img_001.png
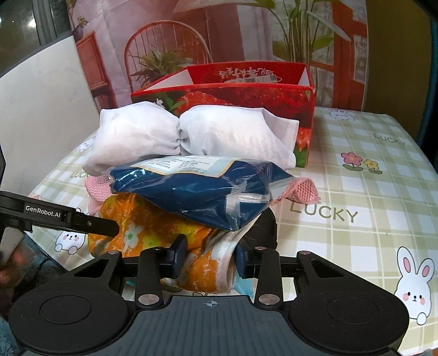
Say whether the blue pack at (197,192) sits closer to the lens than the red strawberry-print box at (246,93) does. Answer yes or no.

yes

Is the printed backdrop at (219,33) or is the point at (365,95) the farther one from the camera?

printed backdrop at (219,33)

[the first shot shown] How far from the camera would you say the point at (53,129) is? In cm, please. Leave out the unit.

90.3

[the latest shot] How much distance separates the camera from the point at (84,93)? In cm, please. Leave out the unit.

94.2

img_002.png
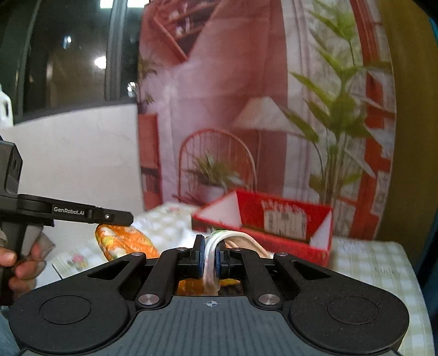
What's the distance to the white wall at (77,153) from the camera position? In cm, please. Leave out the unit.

106.6

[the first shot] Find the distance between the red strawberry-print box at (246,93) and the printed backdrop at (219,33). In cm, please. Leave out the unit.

44.6

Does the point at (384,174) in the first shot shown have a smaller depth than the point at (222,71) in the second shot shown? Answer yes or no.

yes

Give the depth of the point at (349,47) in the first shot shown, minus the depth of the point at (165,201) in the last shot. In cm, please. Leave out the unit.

-76.5

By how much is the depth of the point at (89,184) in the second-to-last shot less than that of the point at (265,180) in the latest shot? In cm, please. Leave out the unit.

46.4

